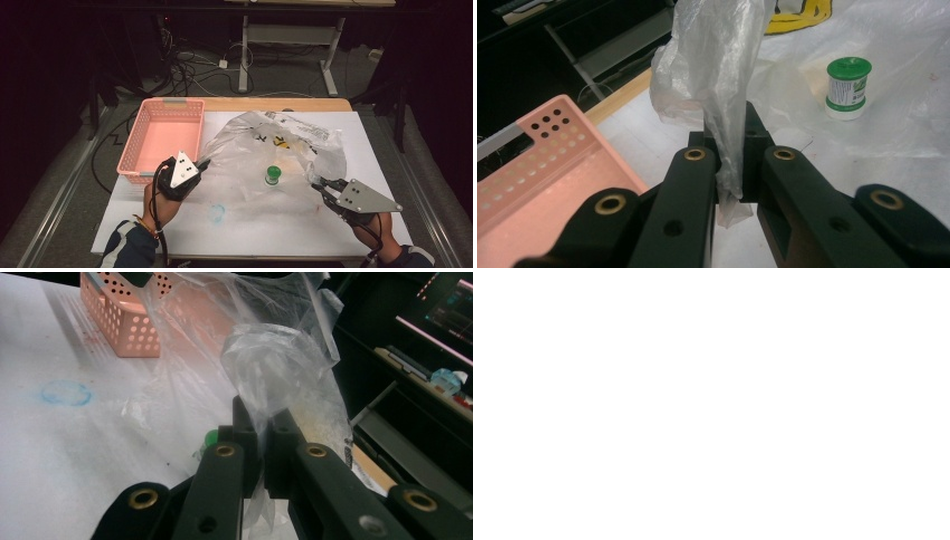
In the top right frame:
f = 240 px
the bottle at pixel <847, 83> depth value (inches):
9.4
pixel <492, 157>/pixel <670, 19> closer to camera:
pixel <492, 157>
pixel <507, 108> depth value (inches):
59.7
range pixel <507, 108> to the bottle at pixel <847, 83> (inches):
75.7
